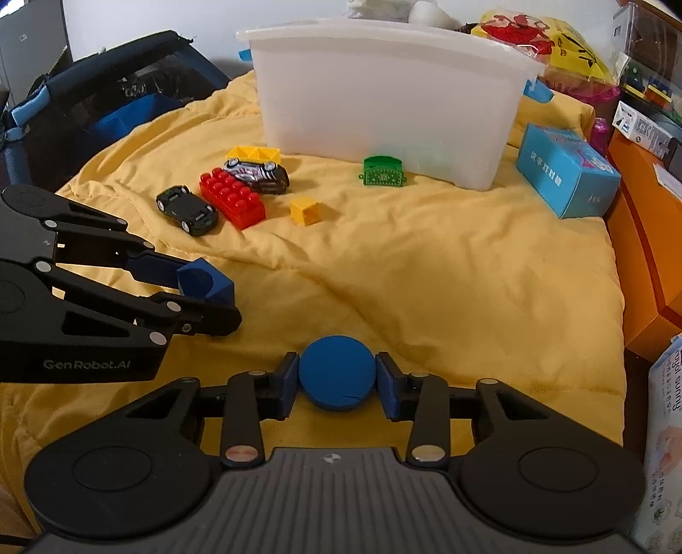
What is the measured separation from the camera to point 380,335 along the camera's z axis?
0.584ft

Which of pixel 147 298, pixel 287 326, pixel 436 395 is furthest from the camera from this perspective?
pixel 287 326

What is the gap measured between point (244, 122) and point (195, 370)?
33.4cm

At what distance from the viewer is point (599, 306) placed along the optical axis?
0.180 meters

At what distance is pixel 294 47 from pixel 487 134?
183mm

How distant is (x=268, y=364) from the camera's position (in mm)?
165

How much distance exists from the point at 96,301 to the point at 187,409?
64mm

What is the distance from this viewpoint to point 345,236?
0.234 meters

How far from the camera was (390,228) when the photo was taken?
241mm

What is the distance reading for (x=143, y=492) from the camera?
38 millimetres

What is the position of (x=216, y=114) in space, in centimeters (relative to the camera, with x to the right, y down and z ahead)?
(-17.7, -25.0, 38.8)

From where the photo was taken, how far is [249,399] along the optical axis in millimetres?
83

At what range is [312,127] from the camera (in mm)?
282

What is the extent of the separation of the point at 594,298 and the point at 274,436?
0.240 m

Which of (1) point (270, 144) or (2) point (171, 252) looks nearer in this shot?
(2) point (171, 252)

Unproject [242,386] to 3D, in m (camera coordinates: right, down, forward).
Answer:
(-0.029, 0.030, 0.091)

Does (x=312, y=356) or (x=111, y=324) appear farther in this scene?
(x=312, y=356)

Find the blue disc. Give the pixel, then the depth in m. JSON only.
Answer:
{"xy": [336, 373], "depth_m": 0.137}
